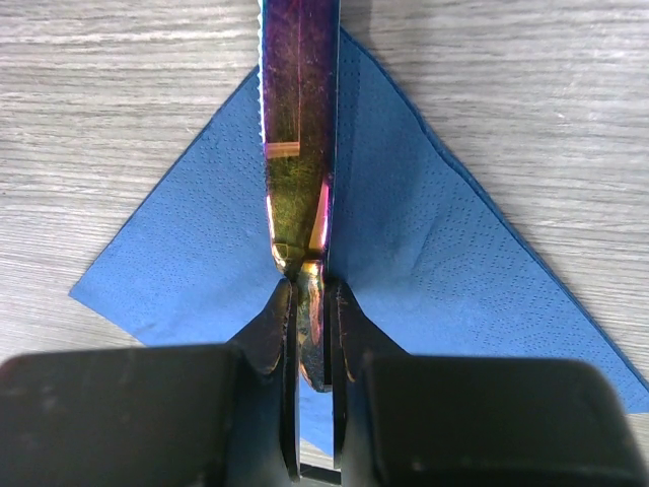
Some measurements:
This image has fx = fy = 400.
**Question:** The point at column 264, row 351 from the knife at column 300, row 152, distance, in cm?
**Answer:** 5.0 centimetres

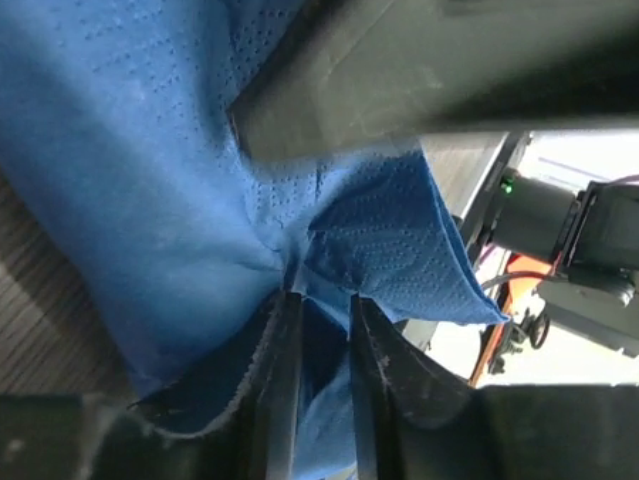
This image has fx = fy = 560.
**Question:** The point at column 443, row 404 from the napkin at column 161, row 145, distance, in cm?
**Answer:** 5.2 centimetres

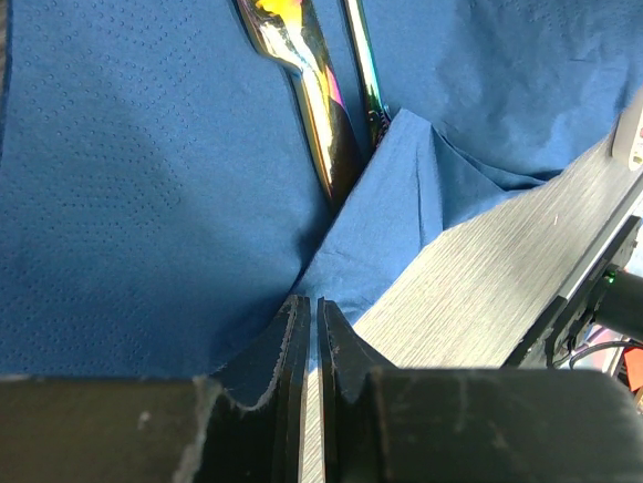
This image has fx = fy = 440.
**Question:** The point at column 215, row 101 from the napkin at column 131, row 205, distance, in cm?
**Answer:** 3.3 centimetres

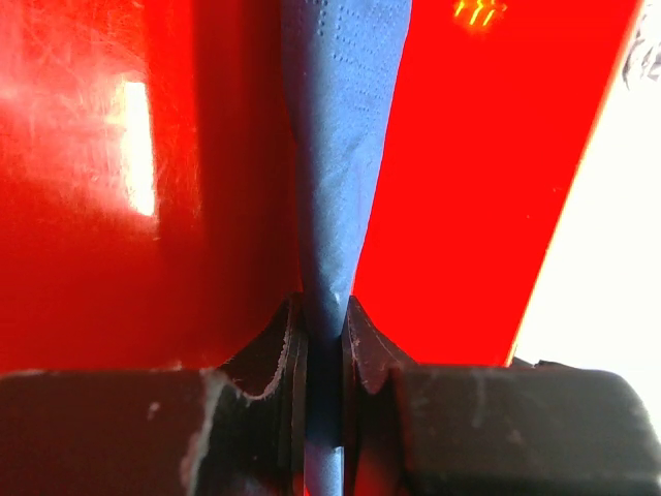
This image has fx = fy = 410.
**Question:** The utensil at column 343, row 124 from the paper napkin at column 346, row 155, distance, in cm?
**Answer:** 0.7 centimetres

